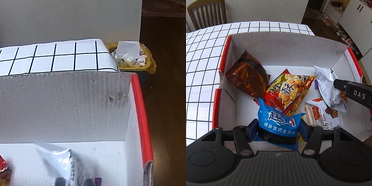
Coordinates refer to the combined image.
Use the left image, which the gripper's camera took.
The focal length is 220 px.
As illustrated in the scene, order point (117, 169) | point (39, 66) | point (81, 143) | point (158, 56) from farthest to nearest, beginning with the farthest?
point (158, 56), point (39, 66), point (81, 143), point (117, 169)

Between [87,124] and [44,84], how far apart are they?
0.223ft

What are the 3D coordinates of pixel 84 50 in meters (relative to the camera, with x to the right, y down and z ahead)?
(-0.013, -0.076, 0.398)

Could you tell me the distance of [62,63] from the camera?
37.6cm

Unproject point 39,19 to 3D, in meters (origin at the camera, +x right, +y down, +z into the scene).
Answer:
(-0.263, -0.378, 1.068)

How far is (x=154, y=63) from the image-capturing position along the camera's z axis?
114.1cm

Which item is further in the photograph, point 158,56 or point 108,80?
point 158,56

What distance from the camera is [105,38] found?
1.189m

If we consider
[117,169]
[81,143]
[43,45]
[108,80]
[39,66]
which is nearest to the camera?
[108,80]

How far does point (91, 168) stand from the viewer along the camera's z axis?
0.239m

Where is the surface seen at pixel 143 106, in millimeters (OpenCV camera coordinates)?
(38, 10, 166)

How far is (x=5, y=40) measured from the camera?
3.667ft

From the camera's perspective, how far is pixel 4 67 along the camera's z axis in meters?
0.378

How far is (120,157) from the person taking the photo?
24.7cm

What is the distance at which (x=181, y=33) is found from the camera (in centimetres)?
190.3

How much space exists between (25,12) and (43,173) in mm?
975

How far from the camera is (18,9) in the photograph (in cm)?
100.9

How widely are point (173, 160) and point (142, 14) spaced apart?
5.215ft

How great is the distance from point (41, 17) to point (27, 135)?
93.6cm

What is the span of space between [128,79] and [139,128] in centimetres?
5.5

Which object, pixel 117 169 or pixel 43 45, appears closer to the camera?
pixel 117 169

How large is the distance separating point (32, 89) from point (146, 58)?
96.4 centimetres

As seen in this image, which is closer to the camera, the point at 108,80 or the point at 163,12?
the point at 108,80
